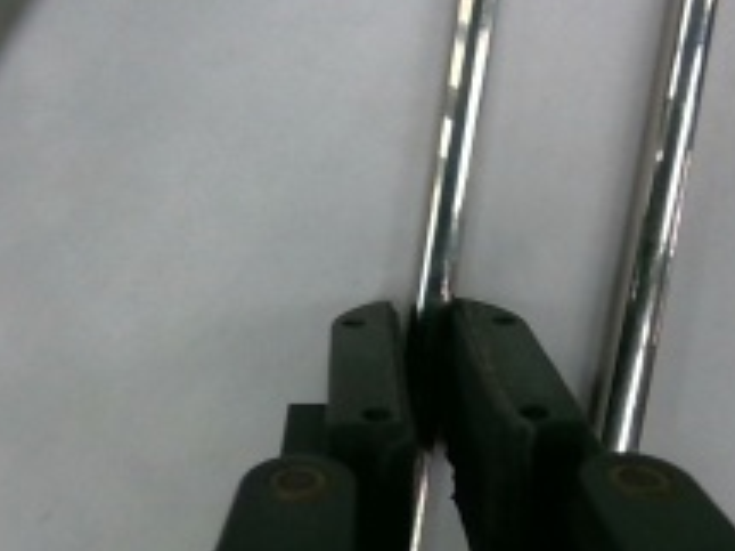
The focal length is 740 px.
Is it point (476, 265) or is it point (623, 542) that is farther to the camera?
point (476, 265)

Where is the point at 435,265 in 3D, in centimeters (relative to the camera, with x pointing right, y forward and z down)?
(1.0, 10.6, -0.1)

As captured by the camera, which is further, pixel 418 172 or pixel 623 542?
pixel 418 172

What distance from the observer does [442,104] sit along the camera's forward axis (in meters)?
0.103

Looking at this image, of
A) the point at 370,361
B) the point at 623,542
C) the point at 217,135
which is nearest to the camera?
the point at 623,542

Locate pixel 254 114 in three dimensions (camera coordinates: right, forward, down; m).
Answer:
(-0.016, 0.103, -0.022)

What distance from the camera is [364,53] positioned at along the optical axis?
10.2 cm

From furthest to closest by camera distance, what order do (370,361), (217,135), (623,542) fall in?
(217,135)
(370,361)
(623,542)

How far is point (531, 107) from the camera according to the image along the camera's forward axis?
0.337 feet

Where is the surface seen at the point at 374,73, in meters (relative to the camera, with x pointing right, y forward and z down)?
(0.001, 0.102, -0.027)

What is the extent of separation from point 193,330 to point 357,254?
2.6cm

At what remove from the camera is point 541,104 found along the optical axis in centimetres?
10.3

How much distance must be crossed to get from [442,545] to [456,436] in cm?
2.6

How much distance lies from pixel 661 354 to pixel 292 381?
0.054 m

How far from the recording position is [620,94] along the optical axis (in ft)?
0.335

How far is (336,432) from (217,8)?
6.1 cm

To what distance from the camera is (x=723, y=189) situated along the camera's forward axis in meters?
0.104

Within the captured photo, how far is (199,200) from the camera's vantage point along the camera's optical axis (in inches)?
4.13

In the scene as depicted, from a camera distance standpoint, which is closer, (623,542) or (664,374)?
(623,542)

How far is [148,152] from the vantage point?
0.341 ft

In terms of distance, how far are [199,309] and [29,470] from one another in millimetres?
37

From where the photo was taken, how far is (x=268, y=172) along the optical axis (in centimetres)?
10.4

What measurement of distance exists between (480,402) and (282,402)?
40 millimetres
